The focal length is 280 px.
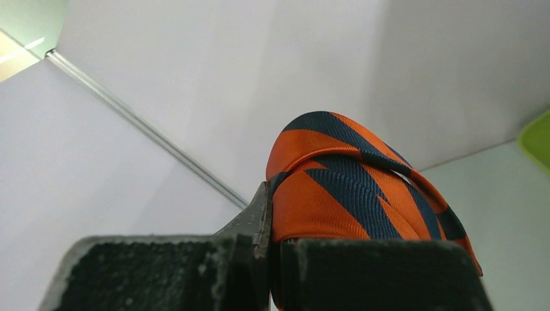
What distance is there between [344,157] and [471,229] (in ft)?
2.086

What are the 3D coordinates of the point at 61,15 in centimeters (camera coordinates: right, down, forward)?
(-68.2, -44.6, 87.3)

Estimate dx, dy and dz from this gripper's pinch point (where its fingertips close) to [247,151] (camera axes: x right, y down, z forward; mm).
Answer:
(-99, -33, 780)

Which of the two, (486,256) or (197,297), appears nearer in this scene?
(197,297)

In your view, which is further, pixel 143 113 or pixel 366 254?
pixel 143 113

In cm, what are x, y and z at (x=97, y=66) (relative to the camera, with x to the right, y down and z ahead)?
(-55.4, -27.6, 85.1)

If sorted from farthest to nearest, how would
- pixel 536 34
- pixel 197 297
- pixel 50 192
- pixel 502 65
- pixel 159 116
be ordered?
pixel 159 116 → pixel 50 192 → pixel 502 65 → pixel 536 34 → pixel 197 297

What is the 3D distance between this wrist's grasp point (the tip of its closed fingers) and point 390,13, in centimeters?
54.7

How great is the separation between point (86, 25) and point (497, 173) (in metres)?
1.112

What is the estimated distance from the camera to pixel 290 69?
0.689 meters

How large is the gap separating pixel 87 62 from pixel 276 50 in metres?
0.616

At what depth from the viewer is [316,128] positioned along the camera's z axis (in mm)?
118

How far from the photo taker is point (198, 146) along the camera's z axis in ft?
3.202

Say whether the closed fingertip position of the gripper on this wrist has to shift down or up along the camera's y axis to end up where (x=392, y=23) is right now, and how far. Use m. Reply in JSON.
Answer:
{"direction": "up", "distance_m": 0.286}

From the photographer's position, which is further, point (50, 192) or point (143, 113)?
point (143, 113)

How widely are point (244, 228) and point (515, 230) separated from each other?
2.144 feet

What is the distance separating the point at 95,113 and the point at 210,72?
0.430 m

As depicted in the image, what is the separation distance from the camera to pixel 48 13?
0.885m

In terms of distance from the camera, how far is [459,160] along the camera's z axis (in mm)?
719

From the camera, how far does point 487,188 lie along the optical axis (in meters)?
0.620

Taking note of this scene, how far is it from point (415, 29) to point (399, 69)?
0.088m

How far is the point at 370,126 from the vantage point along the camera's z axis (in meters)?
0.737

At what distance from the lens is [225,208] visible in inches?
42.82

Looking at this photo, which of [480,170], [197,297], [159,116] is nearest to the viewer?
[197,297]

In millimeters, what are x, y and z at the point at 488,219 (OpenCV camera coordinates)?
(440, 134, 575)

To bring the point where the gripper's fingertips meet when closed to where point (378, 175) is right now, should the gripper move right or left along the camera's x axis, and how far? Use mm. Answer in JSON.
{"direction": "right", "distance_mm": 38}

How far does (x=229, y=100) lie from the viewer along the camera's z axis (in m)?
0.805
